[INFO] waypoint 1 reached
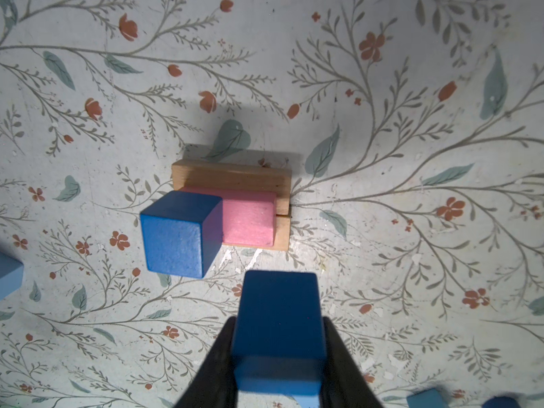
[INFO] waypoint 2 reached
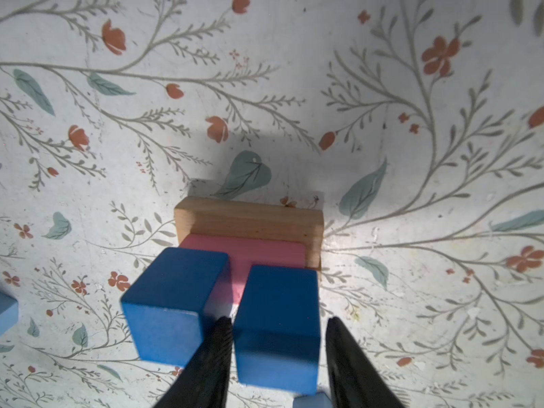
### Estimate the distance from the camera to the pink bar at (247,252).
It's 10.5 centimetres away.

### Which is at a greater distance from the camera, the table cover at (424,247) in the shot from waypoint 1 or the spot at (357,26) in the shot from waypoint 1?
The more distant is the table cover at (424,247) in the shot from waypoint 1.

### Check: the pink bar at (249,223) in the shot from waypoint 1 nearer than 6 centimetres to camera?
no

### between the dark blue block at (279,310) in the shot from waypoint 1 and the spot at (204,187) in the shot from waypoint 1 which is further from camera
Farther: the spot at (204,187) in the shot from waypoint 1

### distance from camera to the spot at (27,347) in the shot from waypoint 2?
Roughly 22.4 centimetres from the viewpoint.

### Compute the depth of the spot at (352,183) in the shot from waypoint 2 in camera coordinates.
It's about 11.1 centimetres away.

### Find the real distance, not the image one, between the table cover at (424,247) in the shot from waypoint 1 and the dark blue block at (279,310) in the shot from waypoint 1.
Just about 12.9 centimetres.

